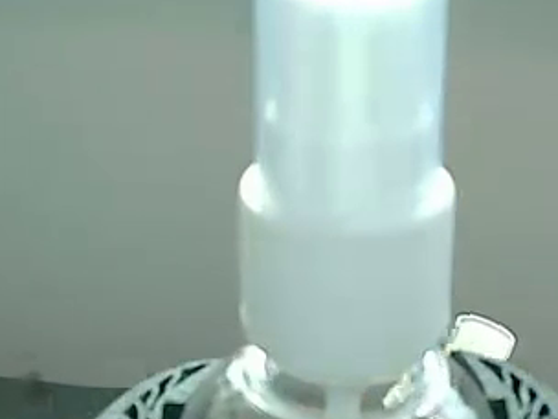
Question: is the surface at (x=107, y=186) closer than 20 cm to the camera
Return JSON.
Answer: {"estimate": false}

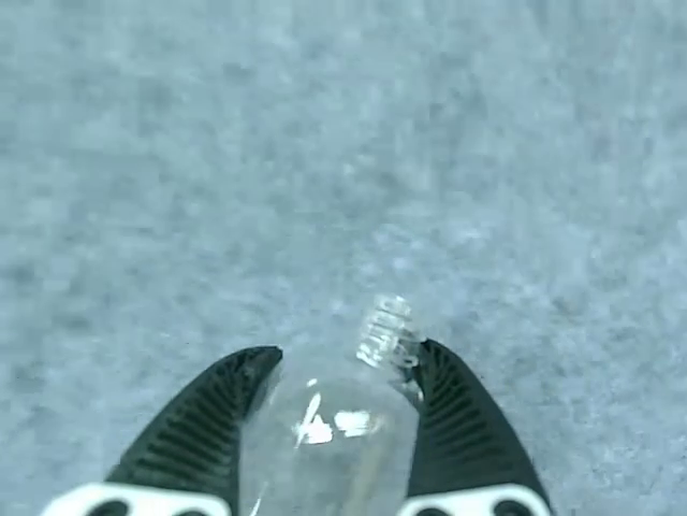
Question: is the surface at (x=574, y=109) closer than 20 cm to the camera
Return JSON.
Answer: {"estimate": true}

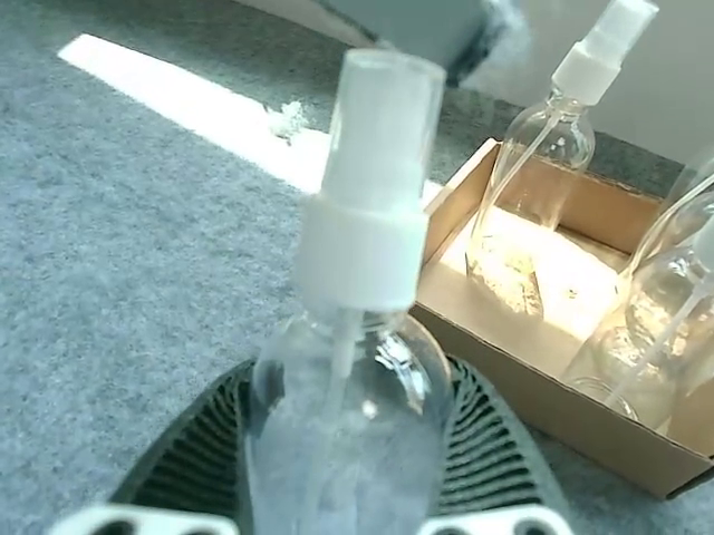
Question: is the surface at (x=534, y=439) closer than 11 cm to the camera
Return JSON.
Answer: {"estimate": false}

